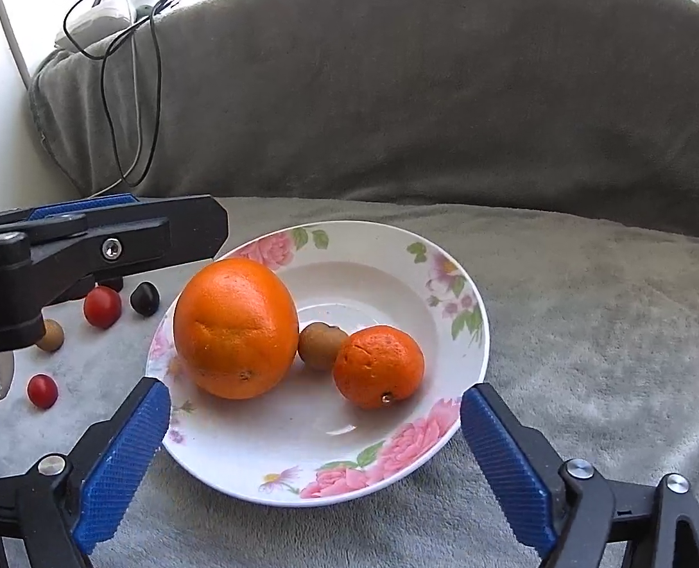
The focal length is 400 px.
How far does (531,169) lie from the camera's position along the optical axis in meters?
0.28

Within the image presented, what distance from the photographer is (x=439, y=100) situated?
0.27 meters

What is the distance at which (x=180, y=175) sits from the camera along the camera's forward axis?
392mm

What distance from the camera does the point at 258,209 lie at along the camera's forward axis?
1.106 ft

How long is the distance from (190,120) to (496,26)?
28.4cm

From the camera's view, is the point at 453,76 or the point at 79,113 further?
the point at 79,113

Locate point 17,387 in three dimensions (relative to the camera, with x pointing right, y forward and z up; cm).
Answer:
(-25.7, 22.0, -8.5)

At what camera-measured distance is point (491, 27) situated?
0.711 feet

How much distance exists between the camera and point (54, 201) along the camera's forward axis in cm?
43.5

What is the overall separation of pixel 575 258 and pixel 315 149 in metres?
0.23

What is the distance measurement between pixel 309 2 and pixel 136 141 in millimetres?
255

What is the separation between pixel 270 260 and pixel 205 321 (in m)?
0.09

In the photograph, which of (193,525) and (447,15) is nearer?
(193,525)

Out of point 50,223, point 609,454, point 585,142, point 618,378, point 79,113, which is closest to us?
point 50,223

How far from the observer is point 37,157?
0.40 m

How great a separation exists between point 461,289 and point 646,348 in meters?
0.12

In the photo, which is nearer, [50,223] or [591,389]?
[50,223]

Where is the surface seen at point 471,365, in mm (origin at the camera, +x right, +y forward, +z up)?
(54, 167, -36)

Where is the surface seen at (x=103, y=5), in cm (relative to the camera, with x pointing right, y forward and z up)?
(-26.6, 29.5, 31.4)

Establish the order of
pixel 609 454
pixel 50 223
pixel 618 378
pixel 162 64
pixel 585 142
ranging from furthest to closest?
1. pixel 162 64
2. pixel 585 142
3. pixel 618 378
4. pixel 609 454
5. pixel 50 223

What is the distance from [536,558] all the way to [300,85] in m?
0.34

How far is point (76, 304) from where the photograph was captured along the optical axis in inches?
11.23

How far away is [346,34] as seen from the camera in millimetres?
249
